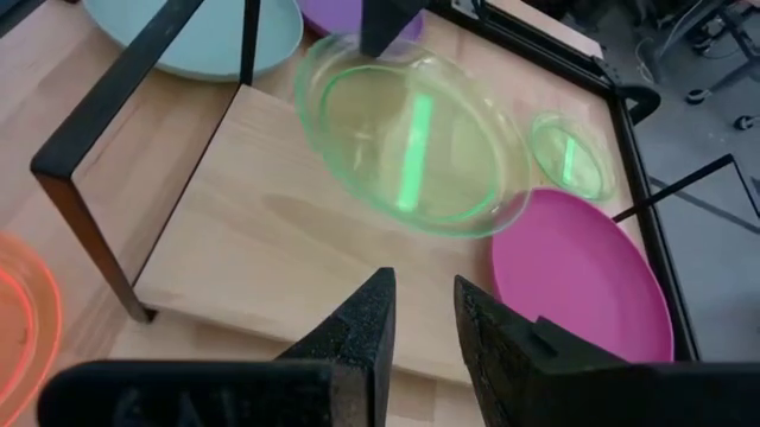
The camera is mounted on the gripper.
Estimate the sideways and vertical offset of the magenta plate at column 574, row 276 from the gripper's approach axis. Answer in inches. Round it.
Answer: 6 right, 5 down
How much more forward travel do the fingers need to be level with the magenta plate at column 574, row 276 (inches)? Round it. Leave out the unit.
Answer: 8
